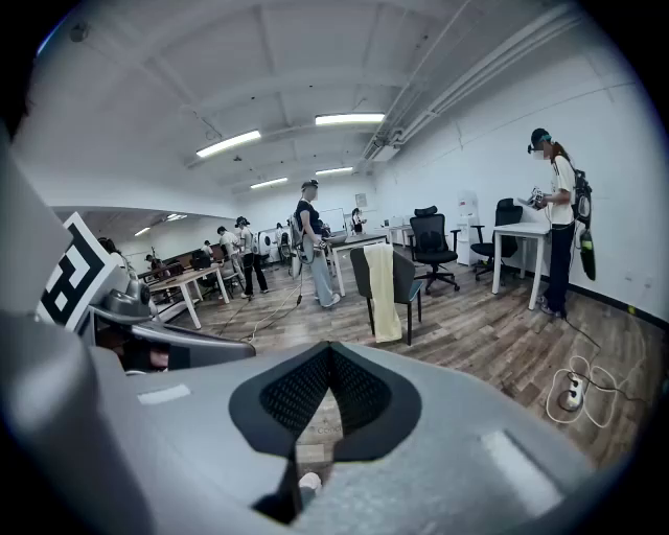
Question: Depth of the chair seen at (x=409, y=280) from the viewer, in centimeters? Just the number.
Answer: 87.1

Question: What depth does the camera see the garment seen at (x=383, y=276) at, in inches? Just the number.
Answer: 34.1

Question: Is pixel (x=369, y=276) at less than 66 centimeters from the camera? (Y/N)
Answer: N.

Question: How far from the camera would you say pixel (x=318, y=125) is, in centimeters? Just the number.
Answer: 282.8

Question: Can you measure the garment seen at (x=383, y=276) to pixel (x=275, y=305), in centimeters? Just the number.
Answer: 185.6

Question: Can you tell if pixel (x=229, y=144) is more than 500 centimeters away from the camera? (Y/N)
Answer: N.

